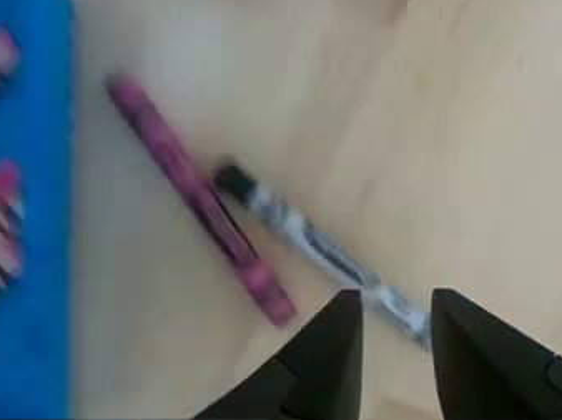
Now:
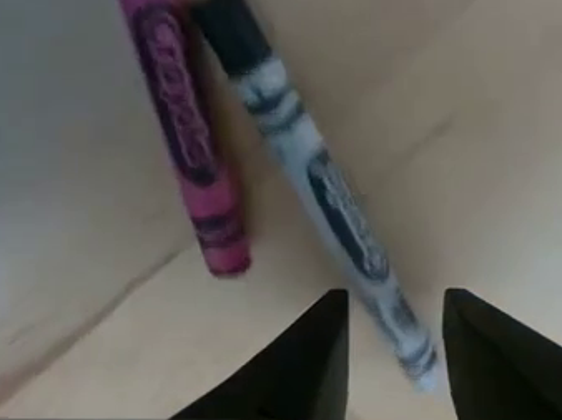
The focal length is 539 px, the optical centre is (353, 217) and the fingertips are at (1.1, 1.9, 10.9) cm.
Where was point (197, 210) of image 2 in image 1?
[250, 284]
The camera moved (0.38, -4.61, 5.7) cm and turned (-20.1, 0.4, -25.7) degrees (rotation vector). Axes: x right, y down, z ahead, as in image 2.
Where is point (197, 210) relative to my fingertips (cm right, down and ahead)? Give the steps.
Match in image 1: (250, 284)
Lens distortion: small
Without the rotation = (250, 284) rotated by (20.1, -0.4, 25.7) degrees = (266, 44)
Disparity in y = 44 − 210 = -166 px
Pixels from centre = 44 − 217 = -173 px
Depth = (focal length × move down − pixels from centre × move ahead) / disparity = (539 × (-4.61) − (-173) × 5.7) / (-166) = (-2484.79 − (-986.1)) / (-166) = -1498.69 / (-166) = 9.0 cm
Right of the camera = (x − centre x) × depth / focal length = (197 − 353) × 9.0 / 539 = -2.6 cm
Down from the camera = (y − centre y) × depth / focal length = (210 − 217) × 9.0 / 539 = -0.1 cm
Offset = (right, down, depth) − fingertips = (-2.6, -0.1, 9.0) − (1.1, 1.9, 10.9) = (-3.7, -2.0, -1.9) cm
Between the fingers? no
